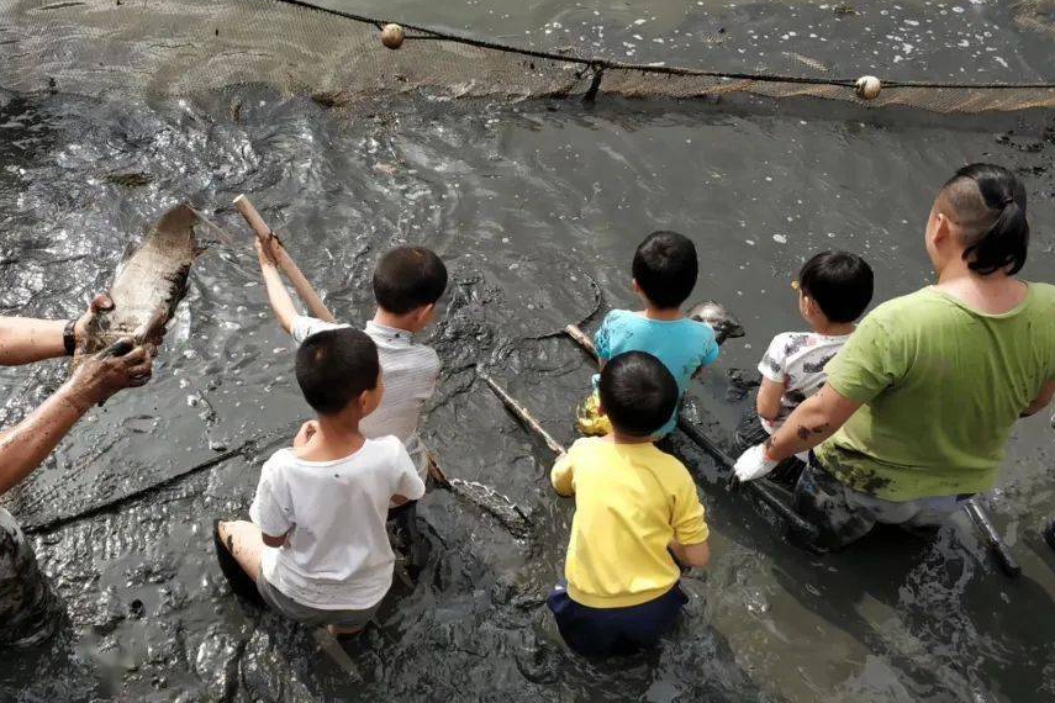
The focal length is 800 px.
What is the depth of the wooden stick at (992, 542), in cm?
362.1
